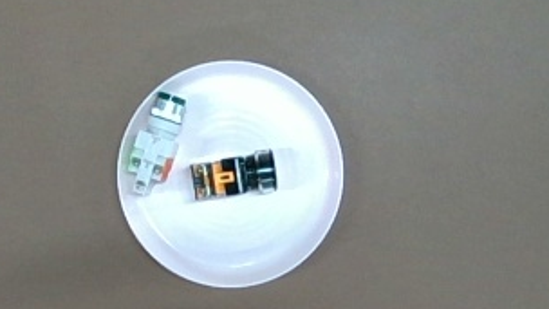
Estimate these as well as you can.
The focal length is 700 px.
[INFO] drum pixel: Not in this picture.
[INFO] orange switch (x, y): 235,176
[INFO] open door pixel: Not found.
